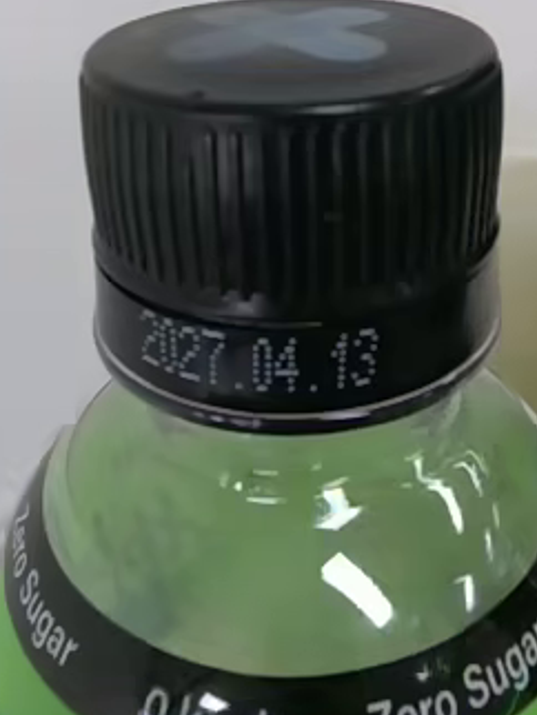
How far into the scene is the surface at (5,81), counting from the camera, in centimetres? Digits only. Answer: 32.2
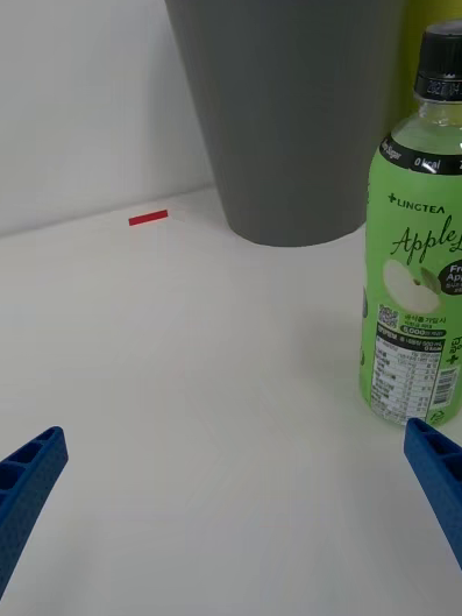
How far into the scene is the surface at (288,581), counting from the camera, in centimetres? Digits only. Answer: 21.0
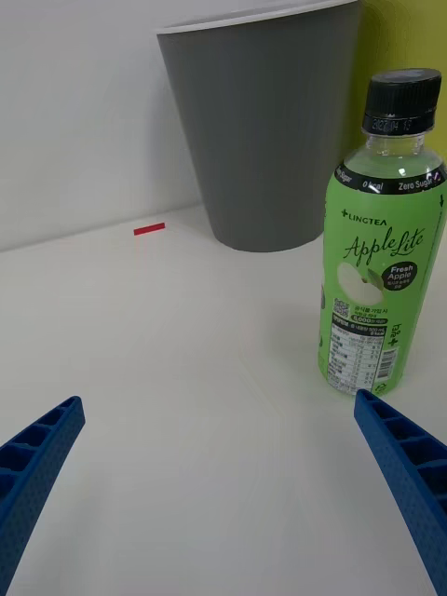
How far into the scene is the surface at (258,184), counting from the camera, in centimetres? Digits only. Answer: 37.9
